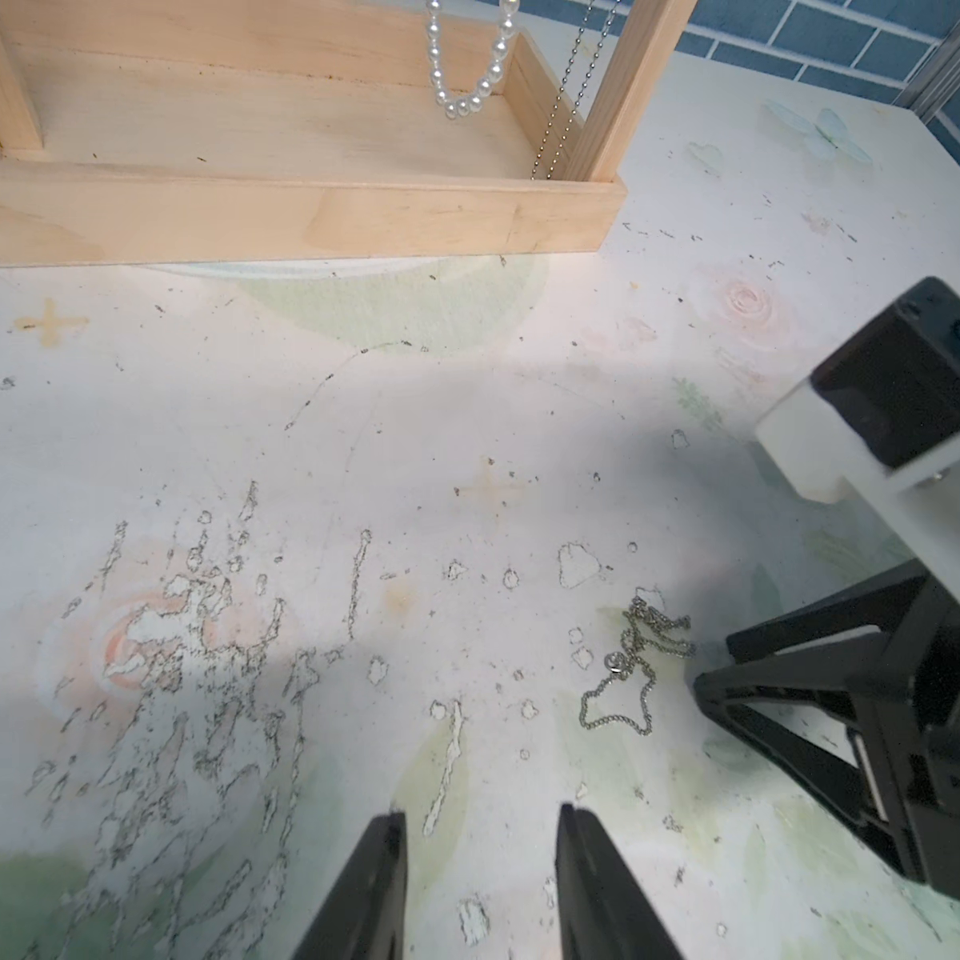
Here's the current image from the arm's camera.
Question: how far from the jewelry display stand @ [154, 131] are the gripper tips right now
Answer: Distance is 32.5 centimetres.

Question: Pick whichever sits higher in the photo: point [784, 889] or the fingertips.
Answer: The fingertips are higher in the photo.

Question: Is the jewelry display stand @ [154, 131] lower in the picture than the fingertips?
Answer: No.

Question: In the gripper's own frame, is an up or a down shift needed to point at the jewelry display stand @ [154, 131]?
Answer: Move the gripper up.

